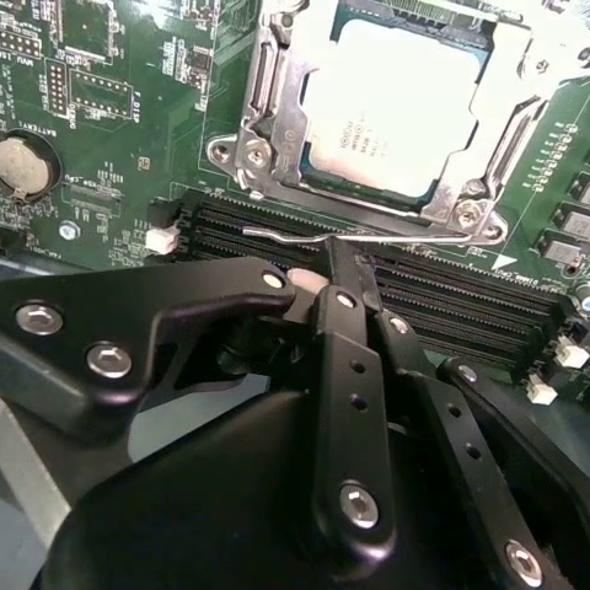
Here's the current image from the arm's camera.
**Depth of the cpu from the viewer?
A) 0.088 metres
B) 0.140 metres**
B

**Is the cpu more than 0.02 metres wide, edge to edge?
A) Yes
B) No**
A

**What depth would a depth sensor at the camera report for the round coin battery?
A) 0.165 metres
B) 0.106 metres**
A

